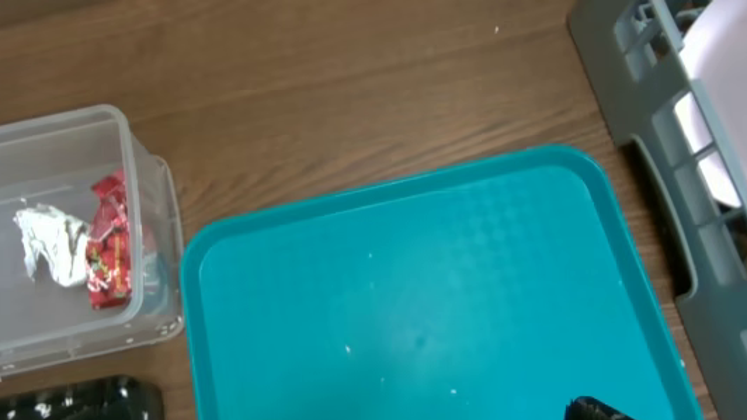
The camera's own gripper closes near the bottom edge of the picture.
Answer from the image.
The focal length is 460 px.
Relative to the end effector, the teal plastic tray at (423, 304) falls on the right.
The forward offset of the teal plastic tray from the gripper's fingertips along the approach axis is 11.2 in.
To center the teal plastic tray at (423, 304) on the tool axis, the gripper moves 2.7 in right and 6.0 in down.
